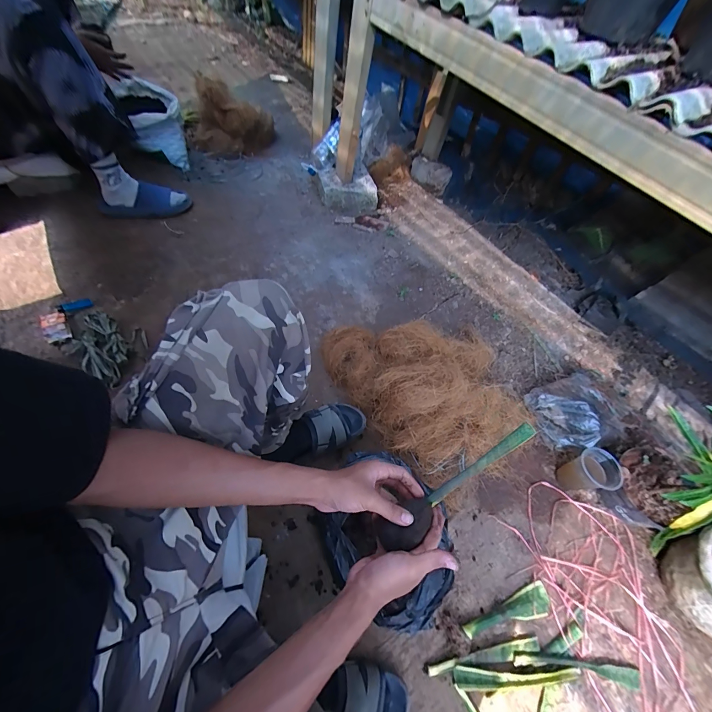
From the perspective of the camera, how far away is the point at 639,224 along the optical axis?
106.4 centimetres

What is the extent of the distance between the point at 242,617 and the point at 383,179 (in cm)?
143.8

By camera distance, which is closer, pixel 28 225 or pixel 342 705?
pixel 342 705

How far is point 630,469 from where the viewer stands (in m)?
0.70

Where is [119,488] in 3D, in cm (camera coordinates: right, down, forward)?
(-23.5, 13.2, 31.3)

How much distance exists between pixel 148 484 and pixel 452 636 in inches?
25.20

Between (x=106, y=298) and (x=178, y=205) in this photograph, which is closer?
(x=106, y=298)

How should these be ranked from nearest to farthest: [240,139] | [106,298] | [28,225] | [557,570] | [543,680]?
[543,680] < [557,570] < [106,298] < [28,225] < [240,139]

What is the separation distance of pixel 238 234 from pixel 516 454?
1129 mm

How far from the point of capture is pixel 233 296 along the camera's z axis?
1.252ft

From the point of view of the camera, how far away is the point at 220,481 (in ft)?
1.16

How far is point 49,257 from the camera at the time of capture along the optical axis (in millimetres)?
957

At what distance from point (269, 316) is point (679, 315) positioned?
127.7 cm

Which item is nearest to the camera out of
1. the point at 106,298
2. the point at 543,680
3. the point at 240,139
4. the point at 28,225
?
the point at 543,680

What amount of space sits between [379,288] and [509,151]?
88.3 centimetres

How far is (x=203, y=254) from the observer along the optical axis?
3.555ft

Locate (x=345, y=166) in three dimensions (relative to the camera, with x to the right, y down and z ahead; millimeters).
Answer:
(-38, -693, 1150)

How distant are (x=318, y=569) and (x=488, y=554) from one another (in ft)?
1.22

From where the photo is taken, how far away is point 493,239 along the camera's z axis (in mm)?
1220

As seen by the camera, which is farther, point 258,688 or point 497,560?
point 497,560

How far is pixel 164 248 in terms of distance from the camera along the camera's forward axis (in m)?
1.04

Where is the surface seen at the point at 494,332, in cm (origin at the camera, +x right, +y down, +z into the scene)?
(43.4, -7.3, 98.8)

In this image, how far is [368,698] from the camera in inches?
20.28
